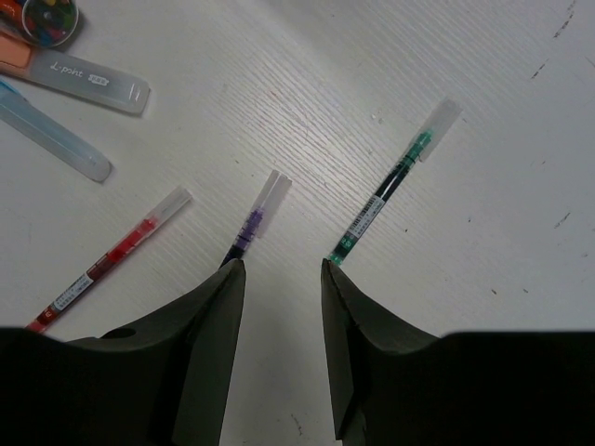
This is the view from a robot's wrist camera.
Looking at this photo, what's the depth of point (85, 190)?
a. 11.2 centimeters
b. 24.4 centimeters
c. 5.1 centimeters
b. 24.4 centimeters

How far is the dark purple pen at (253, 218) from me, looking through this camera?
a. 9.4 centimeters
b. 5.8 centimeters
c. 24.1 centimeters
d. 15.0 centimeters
c. 24.1 centimeters

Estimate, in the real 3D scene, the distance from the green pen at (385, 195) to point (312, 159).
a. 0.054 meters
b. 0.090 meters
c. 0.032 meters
a. 0.054 meters

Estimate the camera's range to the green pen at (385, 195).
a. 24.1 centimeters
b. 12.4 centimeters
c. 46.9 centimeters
a. 24.1 centimeters

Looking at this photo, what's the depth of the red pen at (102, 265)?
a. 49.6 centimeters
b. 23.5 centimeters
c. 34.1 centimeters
b. 23.5 centimeters

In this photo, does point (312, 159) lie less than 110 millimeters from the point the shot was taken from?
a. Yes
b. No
b. No

